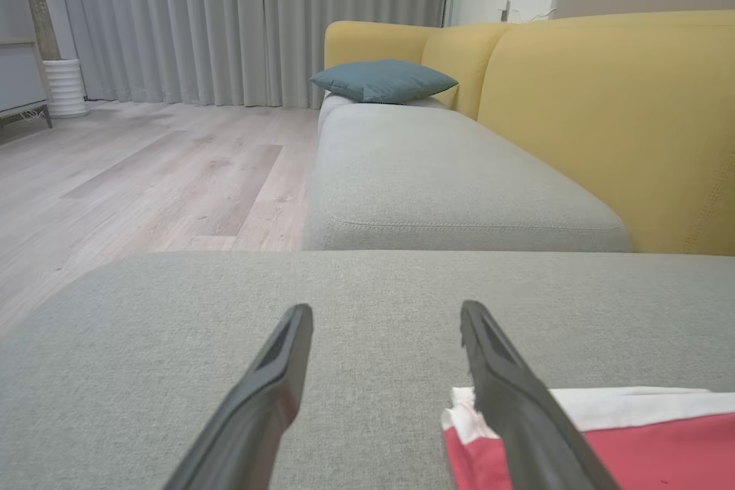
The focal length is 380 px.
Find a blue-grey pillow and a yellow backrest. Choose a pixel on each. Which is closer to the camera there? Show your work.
Blue-grey pillow: at (389, 81), depth ≈ 153.3 cm
Yellow backrest: at (706, 113), depth ≈ 55.9 cm
Depths: 55.9 < 153.3
Closer to the camera: yellow backrest
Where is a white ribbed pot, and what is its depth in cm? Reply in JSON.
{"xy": [66, 105], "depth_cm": 251.3}
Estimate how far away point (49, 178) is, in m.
1.567
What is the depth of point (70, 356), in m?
0.267
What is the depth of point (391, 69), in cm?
163.6
